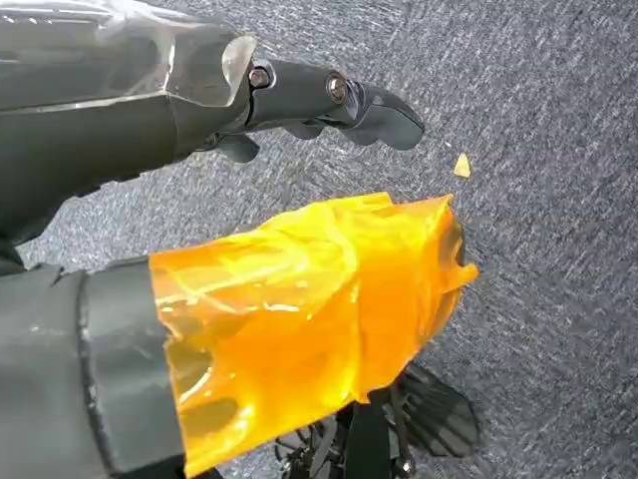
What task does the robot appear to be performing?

Possibly picking up a small scrap

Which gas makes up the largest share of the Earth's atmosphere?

Nitrogen

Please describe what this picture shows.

The picture shows dark robotic fingers, one wrapped in bright orange material and another partly covered in clear plastic, above a grey textured surface with a small orange-yellow scrap on it.

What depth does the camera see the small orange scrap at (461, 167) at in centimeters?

Roughly 57.5 cm

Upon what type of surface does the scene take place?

A grey carpeted floor

